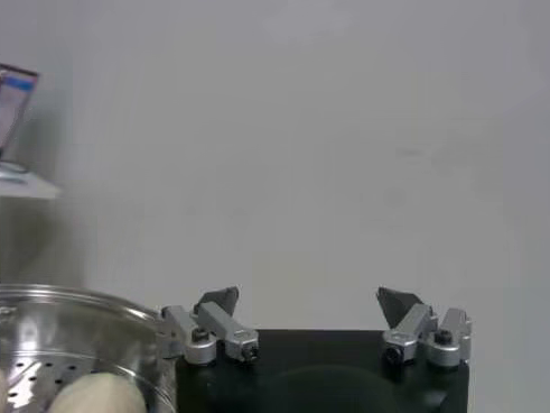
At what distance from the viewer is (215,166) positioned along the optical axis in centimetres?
64.0

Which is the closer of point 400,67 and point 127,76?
point 400,67

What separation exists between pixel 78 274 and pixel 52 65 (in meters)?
0.593

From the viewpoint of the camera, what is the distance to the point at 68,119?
39.81 inches

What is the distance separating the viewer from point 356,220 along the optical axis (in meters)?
0.471

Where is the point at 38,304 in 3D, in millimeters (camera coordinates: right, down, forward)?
(-244, 102, 388)

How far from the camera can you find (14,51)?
3.653 feet

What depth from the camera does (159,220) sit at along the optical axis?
731 millimetres

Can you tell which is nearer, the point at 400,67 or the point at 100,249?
the point at 400,67

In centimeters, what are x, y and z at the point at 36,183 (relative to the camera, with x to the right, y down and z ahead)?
(-55.7, -5.3, 87.8)

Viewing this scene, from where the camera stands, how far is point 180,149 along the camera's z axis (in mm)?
709

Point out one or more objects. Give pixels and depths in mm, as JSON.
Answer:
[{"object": "steamer", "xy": [64, 314], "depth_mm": 393}]

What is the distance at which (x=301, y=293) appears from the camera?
0.510 meters

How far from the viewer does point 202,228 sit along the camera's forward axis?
649 mm

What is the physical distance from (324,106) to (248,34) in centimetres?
22.1

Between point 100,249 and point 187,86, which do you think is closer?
point 187,86

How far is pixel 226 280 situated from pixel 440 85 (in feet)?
1.365

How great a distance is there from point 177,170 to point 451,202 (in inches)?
19.50
